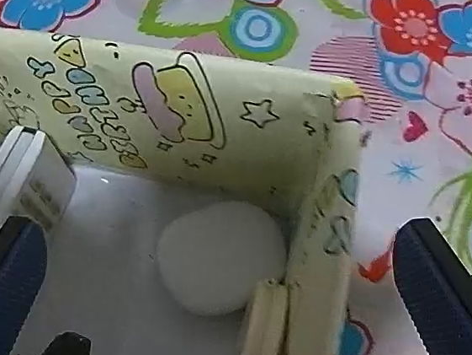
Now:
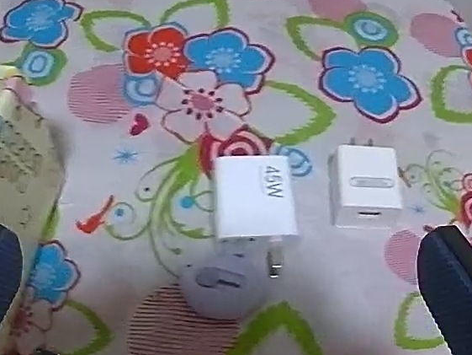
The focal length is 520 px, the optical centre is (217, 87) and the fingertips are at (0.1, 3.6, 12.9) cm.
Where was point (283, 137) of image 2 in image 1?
out of view
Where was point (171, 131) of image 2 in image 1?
[452, 137]
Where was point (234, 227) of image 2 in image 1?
out of view
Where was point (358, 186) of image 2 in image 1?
out of view
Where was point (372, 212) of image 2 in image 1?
out of view
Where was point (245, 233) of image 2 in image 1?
out of view
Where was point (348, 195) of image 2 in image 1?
out of view
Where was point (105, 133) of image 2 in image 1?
[374, 137]
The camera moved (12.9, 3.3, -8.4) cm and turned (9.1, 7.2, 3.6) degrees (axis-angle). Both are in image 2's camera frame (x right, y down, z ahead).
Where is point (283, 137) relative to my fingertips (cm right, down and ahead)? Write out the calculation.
Same point in image 1: out of view, so can't triangulate
Depth by eye: about 34.8 cm
Right of the camera = (x - centre x) * depth / focal length = (283 - 217) * 34.8 / 520 = 4.4 cm
Down from the camera = (y - centre y) * depth / focal length = (137 - 87) * 34.8 / 520 = 3.3 cm
From the fingertips = (right, down, depth) - fingertips = (4.4, 3.3, 34.8) - (0.1, 3.6, 12.9) = (4.3, -0.3, 21.9) cm
Between the fingers? no
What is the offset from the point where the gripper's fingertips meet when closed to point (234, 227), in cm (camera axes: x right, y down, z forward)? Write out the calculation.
Same point in image 1: out of view, so can't triangulate
Depth by eye: about 27.1 cm
Right of the camera: about 0.9 cm
Down from the camera: about 7.5 cm
From the fingertips = (right, down, depth) - fingertips = (0.9, 7.5, 27.1) - (0.1, 3.6, 12.9) = (0.8, 3.9, 14.2) cm
Between the fingers? no
